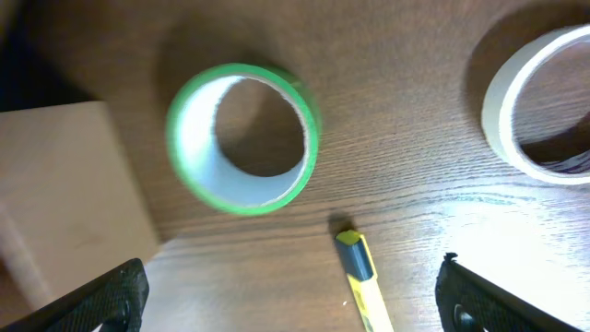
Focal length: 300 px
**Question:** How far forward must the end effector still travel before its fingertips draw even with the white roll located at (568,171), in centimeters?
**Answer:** Measured along the approach axis, the fingertips are short of the white roll located at (568,171) by 9.8 centimeters.

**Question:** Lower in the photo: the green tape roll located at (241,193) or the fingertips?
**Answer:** In the photo, the fingertips appear lower than the green tape roll located at (241,193).

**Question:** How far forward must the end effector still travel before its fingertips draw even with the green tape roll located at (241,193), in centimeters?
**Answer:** Measured along the approach axis, the fingertips are short of the green tape roll located at (241,193) by 10.7 centimeters.

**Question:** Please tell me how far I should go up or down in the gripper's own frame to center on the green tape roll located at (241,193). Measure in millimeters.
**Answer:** In the tool frame, the vertical correction needed to align with the green tape roll located at (241,193) is 32 millimeters down.

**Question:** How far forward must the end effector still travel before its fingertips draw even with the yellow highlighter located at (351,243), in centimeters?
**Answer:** Measured along the approach axis, the fingertips are short of the yellow highlighter located at (351,243) by 10.5 centimeters.

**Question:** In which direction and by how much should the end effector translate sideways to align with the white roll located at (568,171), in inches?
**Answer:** Lining my fingers up with the white roll located at (568,171) takes a sideways move of 6.9 inches to the right.

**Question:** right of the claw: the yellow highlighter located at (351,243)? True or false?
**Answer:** True

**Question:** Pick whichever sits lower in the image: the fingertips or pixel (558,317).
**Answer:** In the image, pixel (558,317) appears lower than the fingertips.

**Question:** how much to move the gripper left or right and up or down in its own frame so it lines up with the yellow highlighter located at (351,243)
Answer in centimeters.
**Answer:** The in-plane displacement from the gripper axis to the yellow highlighter located at (351,243) amounts to 4.3 centimeters to the right and 7.3 centimeters down.

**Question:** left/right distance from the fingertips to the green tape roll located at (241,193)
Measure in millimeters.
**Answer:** Relative to the jaws, the side-to-side position of the green tape roll located at (241,193) is 36 millimeters to the left.

